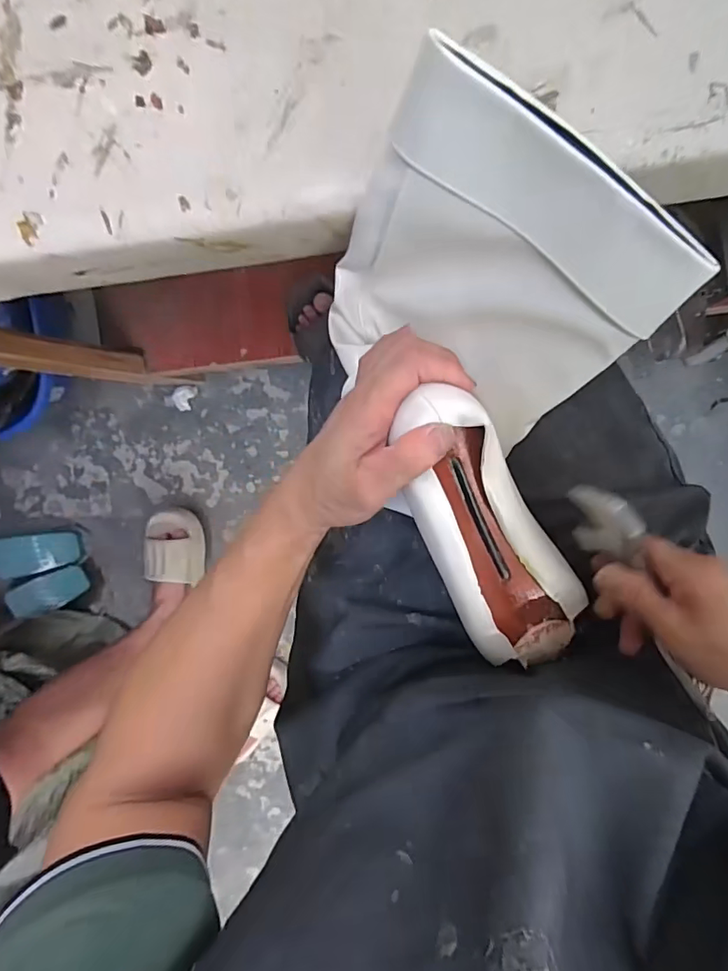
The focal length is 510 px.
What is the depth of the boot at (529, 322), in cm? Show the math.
Endpoints: (433, 30), (501, 663)
Actual span ≈ 40.5 cm
Span in pixels = sqrt((501 - 433)^2 + (663 - 30)^2) = 637 px
Depth = focal length * actual span / span in pixels = 510 * 40.5 / 637 = 32.4 cm
